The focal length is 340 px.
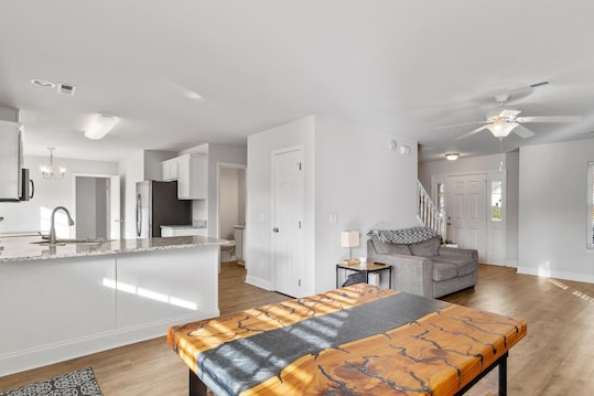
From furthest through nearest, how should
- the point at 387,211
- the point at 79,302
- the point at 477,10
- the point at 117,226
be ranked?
the point at 117,226 → the point at 387,211 → the point at 79,302 → the point at 477,10

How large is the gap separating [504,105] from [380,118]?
4.59 feet

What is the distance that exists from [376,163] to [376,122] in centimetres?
67

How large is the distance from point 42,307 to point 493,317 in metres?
3.17

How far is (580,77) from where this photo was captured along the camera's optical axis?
288cm

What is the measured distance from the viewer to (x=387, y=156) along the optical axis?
5233 millimetres

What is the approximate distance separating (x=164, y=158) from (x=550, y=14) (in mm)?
6869

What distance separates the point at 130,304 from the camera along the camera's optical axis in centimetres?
314

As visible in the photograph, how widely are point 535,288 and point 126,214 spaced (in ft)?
26.9

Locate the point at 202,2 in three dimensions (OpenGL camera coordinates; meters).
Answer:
(-0.53, 1.10, -1.93)

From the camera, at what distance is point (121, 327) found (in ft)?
10.1

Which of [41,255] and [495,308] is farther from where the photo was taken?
[495,308]

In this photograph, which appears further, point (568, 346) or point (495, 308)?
point (495, 308)

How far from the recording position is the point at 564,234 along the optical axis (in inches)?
224

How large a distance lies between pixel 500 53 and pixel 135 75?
2982 mm

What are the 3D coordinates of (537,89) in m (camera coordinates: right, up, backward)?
(2.30, 1.03, -3.17)

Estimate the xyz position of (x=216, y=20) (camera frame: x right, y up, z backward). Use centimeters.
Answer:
(-50, 110, -211)

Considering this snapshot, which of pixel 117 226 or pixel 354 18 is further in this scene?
pixel 117 226

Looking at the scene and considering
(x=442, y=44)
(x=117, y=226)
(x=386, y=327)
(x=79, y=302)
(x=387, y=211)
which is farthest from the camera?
(x=117, y=226)

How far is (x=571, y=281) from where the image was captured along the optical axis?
5.52 m

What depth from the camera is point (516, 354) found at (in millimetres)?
2803

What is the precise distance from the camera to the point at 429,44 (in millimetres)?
2366

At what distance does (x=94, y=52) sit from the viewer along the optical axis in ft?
8.43
